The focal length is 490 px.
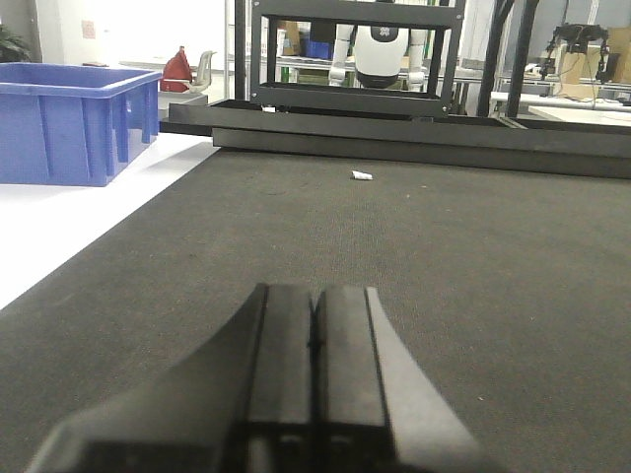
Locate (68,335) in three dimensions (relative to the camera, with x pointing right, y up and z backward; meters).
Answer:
(-0.172, -0.089, -0.361)

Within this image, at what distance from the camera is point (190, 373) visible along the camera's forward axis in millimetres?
81

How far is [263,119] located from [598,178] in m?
0.630

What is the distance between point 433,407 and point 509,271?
0.467m

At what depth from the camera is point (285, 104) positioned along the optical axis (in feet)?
5.158

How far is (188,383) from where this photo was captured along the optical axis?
0.254 ft

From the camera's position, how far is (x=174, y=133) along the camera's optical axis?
4.163 ft

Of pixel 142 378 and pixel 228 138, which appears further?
pixel 228 138

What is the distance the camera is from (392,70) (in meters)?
2.450

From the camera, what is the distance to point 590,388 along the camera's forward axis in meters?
0.332

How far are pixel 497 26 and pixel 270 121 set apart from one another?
1248 mm

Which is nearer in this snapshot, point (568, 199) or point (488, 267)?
point (488, 267)

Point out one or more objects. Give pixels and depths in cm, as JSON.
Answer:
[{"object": "small white scrap", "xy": [362, 176], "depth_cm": 80.9}, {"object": "blue plastic crate", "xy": [69, 122], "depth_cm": 78.1}]

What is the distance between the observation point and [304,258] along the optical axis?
0.507 m

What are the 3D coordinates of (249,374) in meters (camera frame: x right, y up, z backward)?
(-0.009, -0.026, -0.080)

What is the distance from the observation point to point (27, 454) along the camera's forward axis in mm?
254

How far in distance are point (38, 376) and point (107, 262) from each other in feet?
0.583

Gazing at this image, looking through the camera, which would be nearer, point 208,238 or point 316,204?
point 208,238
